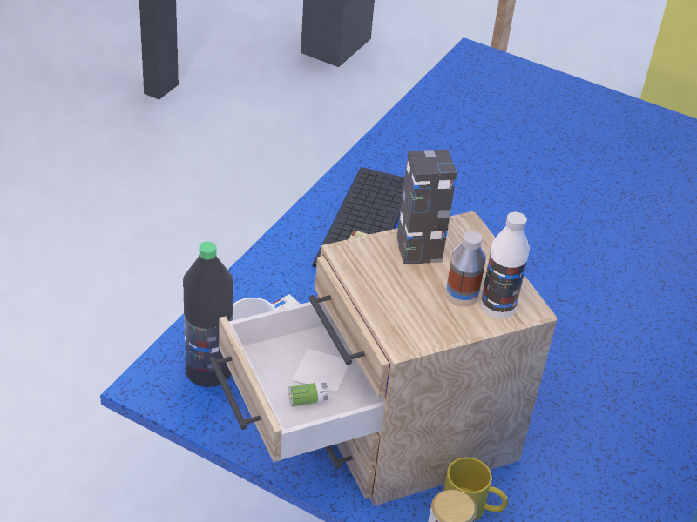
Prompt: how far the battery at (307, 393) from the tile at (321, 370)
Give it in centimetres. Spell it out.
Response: Eight centimetres

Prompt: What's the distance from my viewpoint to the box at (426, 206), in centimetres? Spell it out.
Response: One hundred ninety-two centimetres

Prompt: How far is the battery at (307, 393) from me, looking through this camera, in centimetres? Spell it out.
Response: One hundred ninety-five centimetres

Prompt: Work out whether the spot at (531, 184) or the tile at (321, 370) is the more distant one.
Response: The spot at (531, 184)

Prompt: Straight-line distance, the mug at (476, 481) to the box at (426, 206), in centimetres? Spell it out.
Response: Fifty-one centimetres

